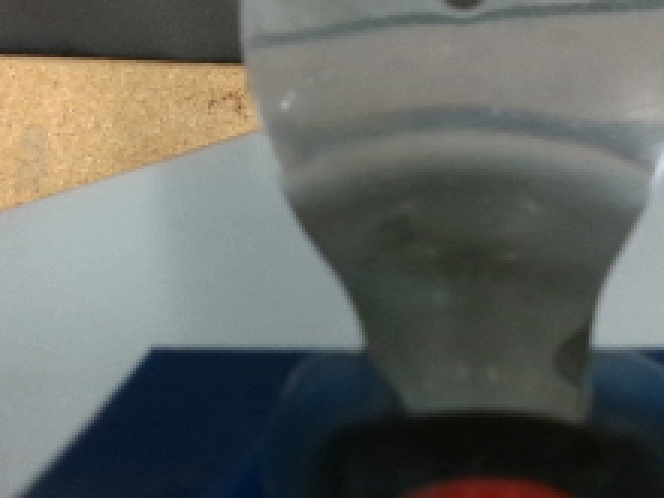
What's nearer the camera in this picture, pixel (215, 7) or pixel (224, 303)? pixel (224, 303)
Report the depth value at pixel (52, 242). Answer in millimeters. 177 millimetres
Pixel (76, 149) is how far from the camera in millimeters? 463 millimetres
